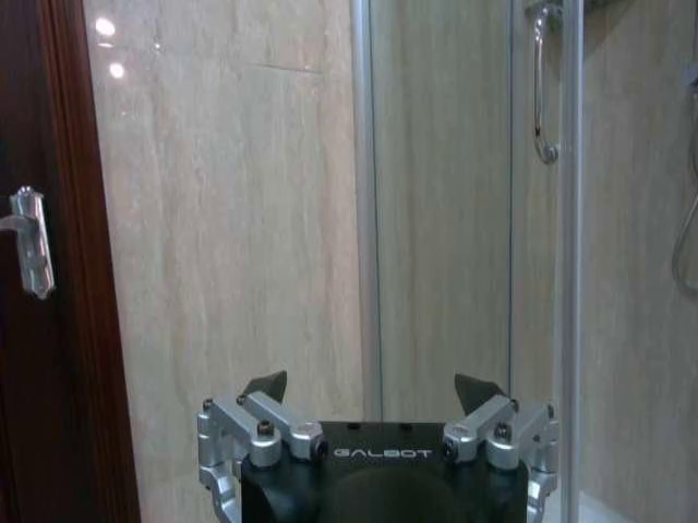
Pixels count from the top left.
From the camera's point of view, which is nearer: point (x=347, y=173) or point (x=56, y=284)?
point (x=56, y=284)
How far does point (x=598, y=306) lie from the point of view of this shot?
1.164 m
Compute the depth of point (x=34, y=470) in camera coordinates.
0.629 m
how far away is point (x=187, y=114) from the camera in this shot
0.636 m
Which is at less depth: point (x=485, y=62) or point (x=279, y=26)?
point (x=485, y=62)
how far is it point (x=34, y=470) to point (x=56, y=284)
0.251 m
